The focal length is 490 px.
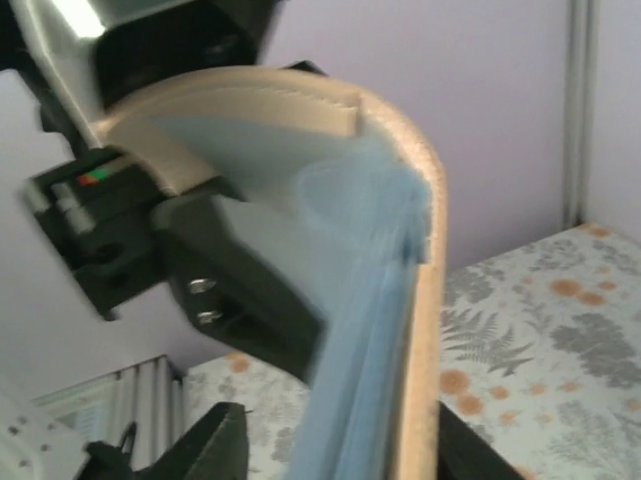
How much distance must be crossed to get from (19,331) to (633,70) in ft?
3.01

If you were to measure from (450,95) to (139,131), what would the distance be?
635mm

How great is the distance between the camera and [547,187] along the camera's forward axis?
2.656ft

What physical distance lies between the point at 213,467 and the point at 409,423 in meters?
0.03

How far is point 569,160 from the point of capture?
0.79 metres

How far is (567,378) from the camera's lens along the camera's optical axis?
558mm

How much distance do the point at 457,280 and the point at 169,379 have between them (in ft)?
1.54

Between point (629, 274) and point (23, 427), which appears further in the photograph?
point (629, 274)

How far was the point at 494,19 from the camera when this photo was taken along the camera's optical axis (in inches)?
26.01

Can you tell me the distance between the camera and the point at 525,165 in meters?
0.78

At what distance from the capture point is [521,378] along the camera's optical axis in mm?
573

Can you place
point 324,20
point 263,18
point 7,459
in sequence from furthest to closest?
point 324,20 → point 7,459 → point 263,18

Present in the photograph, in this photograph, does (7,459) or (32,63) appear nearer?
(32,63)

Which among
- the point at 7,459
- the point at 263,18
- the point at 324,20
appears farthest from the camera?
the point at 324,20

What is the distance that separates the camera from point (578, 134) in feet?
2.50

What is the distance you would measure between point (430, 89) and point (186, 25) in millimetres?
628

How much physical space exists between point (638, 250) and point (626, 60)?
277mm

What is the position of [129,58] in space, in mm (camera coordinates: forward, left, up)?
(101, 40, 38)

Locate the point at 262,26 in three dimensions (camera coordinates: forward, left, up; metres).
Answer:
(0.120, 0.014, 0.052)

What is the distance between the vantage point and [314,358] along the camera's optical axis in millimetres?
132

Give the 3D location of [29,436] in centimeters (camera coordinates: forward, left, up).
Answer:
(38.1, 23.2, -15.8)

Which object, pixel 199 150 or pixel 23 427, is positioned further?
pixel 23 427

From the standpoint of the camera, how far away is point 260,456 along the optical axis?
561 millimetres
